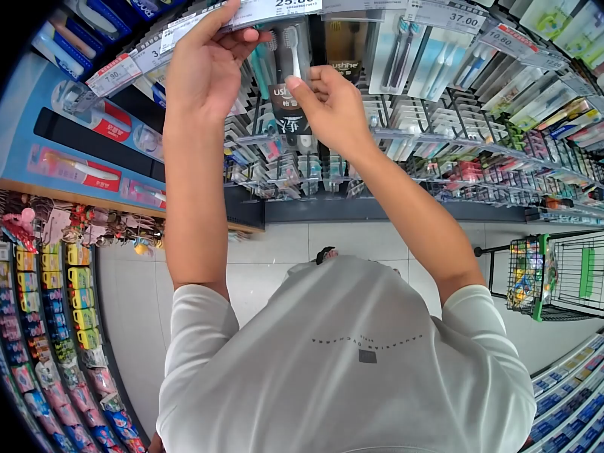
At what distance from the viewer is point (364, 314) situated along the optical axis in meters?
0.262

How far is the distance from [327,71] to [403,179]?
6.22 inches

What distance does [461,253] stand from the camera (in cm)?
24.9

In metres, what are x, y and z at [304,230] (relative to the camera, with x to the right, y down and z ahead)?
(0.014, 0.026, 1.404)

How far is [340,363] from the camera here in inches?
7.25

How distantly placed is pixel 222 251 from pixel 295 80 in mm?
225

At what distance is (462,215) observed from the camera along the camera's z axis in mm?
1184

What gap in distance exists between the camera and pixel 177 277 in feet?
0.859

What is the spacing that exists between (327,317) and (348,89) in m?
0.262

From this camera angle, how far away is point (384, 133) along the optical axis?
38.7 cm

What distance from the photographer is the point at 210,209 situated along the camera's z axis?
0.742ft

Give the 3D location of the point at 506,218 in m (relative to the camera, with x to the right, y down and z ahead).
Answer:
(1.397, -0.077, 1.125)

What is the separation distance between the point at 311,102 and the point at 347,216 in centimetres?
116.7

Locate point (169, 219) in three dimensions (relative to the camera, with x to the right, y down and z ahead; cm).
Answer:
(-14.7, -0.9, 22.6)

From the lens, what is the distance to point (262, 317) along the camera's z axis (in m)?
0.257

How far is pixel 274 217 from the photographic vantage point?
1.380m
